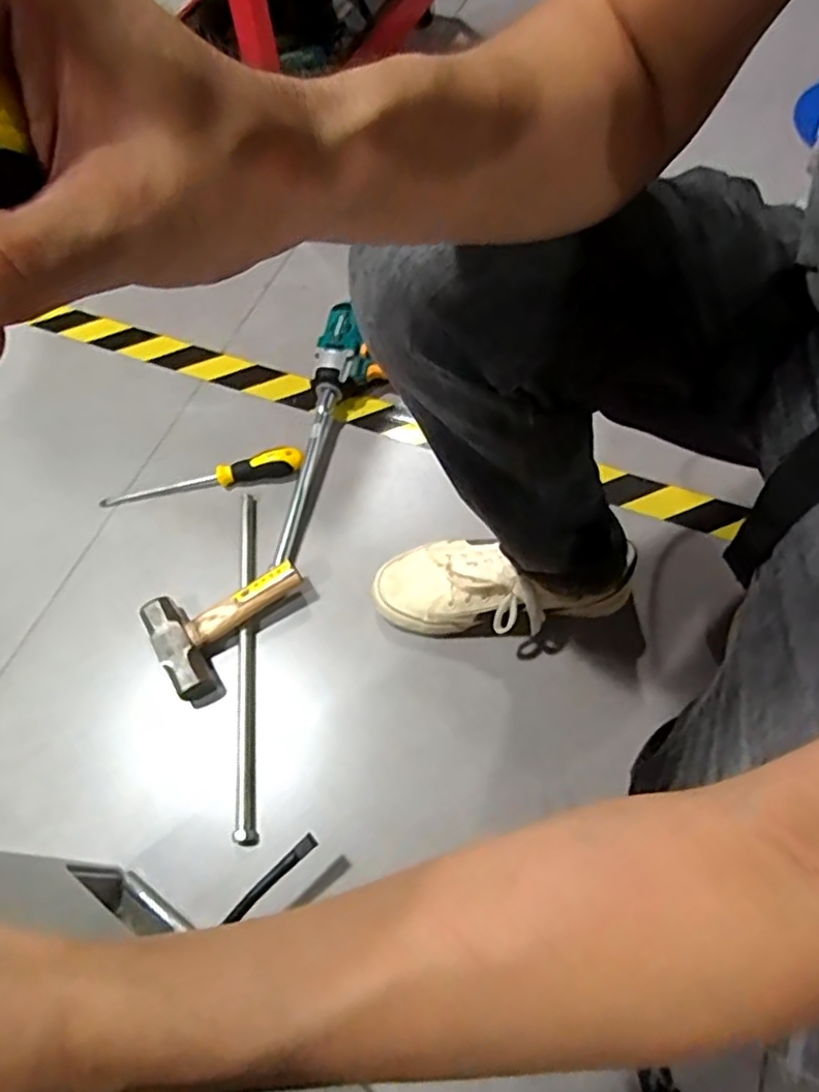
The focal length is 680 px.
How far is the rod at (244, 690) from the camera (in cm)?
72.3
